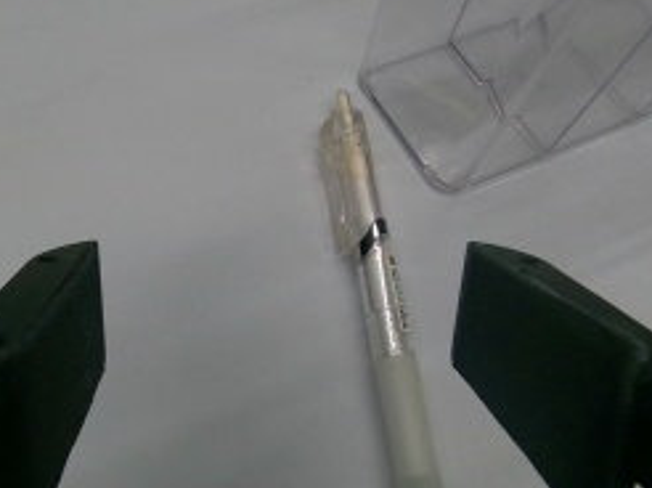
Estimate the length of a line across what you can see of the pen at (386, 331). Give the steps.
Actual size ≈ 1.2 cm
Edge pixels: (367, 336), (408, 327)
Size in the image = √((408 - 367)² + (336 - 327)²) = 42 px
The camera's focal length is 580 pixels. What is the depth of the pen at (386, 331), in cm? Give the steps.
Distance = focal length × actual size / size in the image = 580 × 1.2 / 42 = 16.6 cm
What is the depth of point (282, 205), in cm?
18.7
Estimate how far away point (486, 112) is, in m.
0.185
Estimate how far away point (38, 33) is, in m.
0.216
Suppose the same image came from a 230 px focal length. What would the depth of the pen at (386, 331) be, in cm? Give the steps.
Distance = focal length × actual size / size in the image = 230 × 1.2 / 42 = 6.6 cm
